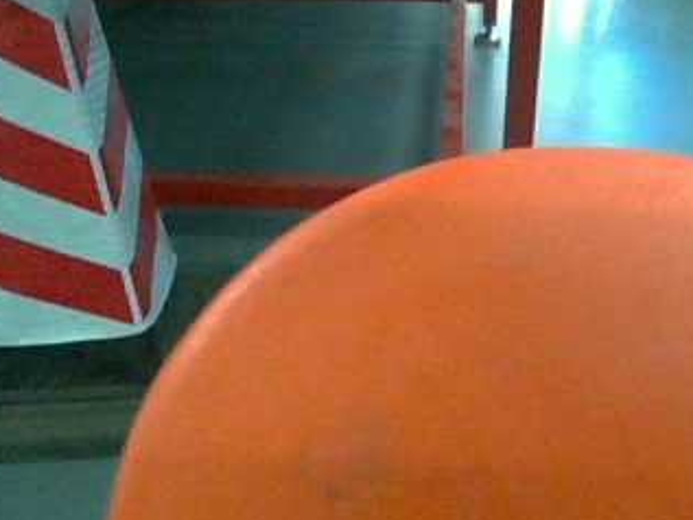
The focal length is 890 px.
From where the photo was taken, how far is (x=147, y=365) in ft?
3.420

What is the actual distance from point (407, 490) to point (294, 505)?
1.1 cm

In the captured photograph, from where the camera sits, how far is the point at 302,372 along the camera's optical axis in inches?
3.54

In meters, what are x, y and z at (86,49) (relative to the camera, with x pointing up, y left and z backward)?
(0.219, 0.269, -0.959)

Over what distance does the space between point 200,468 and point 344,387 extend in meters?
0.016

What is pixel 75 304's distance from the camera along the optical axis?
1004 mm

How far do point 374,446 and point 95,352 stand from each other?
99.6cm

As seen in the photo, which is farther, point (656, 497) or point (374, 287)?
point (374, 287)

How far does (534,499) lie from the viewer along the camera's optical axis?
0.077m

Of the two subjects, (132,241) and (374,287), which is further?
(132,241)

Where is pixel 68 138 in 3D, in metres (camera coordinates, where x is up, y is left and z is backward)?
(0.124, 0.284, -0.943)

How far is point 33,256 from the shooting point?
3.222ft

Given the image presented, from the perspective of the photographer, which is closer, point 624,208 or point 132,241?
point 624,208

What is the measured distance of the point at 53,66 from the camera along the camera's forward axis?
91.7 centimetres

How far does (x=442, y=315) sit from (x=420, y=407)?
11 mm

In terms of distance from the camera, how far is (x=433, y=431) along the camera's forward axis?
0.270 feet

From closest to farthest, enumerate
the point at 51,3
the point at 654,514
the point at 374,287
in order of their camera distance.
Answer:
the point at 654,514 → the point at 374,287 → the point at 51,3

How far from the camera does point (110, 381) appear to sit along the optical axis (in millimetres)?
1043

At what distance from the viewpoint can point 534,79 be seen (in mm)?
1166

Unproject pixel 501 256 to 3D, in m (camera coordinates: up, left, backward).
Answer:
(0.000, -0.017, -0.096)

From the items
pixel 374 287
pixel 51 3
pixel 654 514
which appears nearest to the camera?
pixel 654 514
